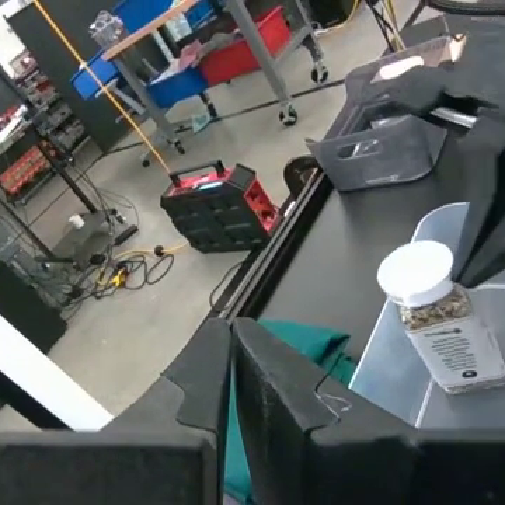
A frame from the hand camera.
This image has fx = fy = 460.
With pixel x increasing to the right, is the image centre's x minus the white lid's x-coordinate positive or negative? negative
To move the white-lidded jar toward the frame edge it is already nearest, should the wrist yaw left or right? left
